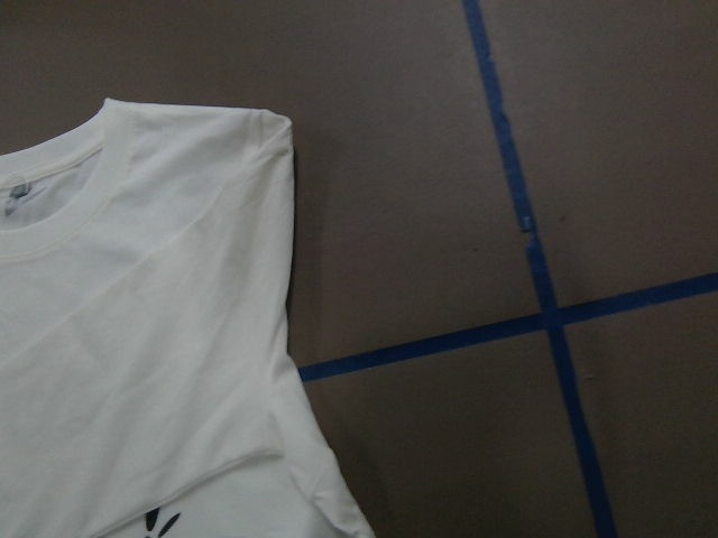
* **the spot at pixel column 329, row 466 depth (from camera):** 316 mm.
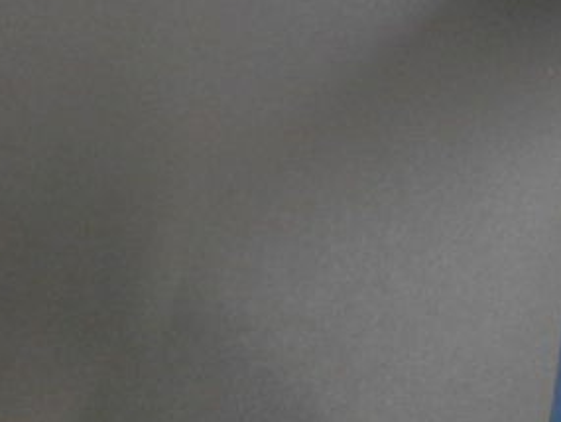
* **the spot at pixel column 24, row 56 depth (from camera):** 253 mm.
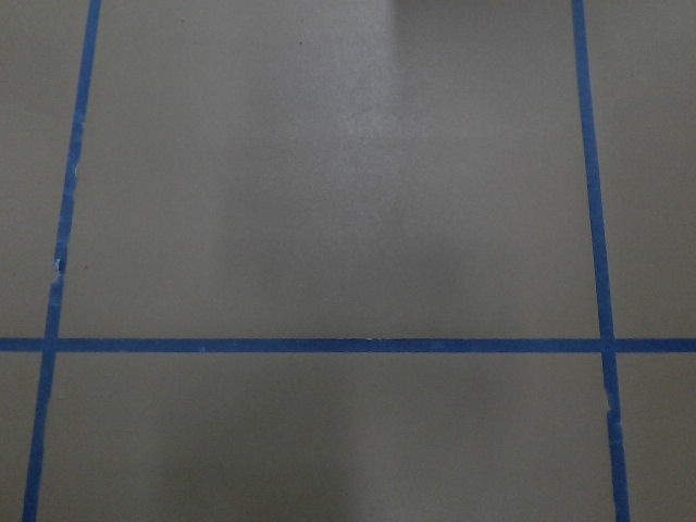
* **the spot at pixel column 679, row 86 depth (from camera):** 397 mm.
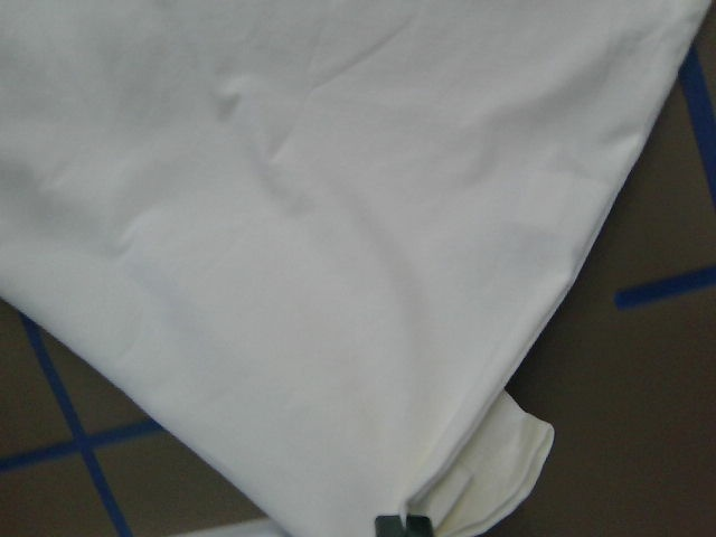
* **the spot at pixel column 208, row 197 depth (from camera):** 281 mm.
